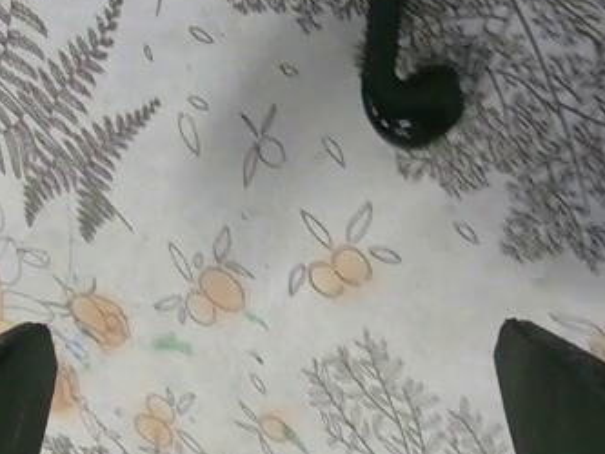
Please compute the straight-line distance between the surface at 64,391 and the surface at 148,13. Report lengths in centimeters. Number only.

12.6

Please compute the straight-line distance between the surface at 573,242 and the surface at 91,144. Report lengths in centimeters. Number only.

11.5

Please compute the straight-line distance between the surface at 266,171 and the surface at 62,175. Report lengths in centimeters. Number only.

5.9

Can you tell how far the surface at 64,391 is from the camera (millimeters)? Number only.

241

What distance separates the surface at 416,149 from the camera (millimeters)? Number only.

163

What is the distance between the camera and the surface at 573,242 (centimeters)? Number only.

15.8

